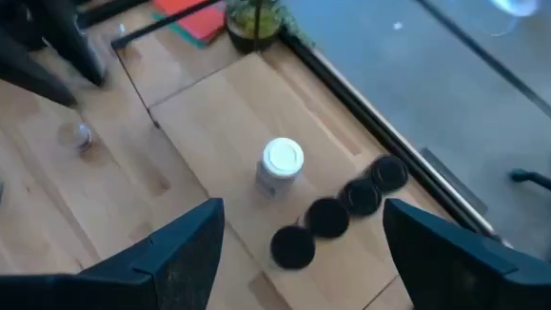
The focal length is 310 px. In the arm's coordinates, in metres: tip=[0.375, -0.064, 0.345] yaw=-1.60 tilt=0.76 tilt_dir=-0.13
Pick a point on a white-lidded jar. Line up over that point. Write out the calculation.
White-lidded jar: pixel (280, 166)
Where the gripper would land: (261, 265)
Error right in the picture ≈ 0.012 m
Error up in the picture ≈ 0.094 m
Picture right, in the arm's axes = (cos(yaw), sin(yaw)) = (cos(-1.60), sin(-1.60)) = (-0.029, -1.000)
Picture up, in the arm's axes = (-sin(yaw), cos(yaw)) = (1.000, -0.029)
Move = error right × picture right + error up × picture up = 0.012 × (-0.029, -1.000) + 0.094 × (1.000, -0.029) = (0.094, -0.015) m
New position = tip + move = (0.375, -0.064) + (0.094, -0.015) = (0.469, -0.079) m
Distance to move = √(0.094² + (-0.015)²) = 0.095 m
Lined up before moving (within 0.02 m)? 0.095 ≥ 0.02, so no
